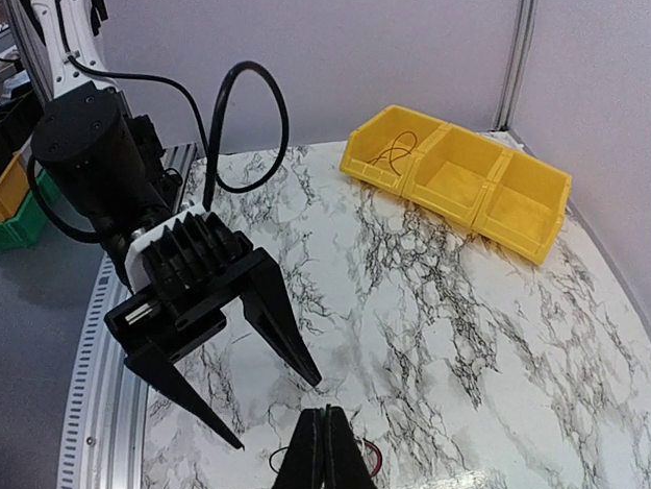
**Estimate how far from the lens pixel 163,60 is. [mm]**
Estimated at 595 millimetres.

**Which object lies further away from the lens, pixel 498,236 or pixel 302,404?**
Pixel 498,236, by depth.

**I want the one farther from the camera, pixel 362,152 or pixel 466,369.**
Pixel 362,152.

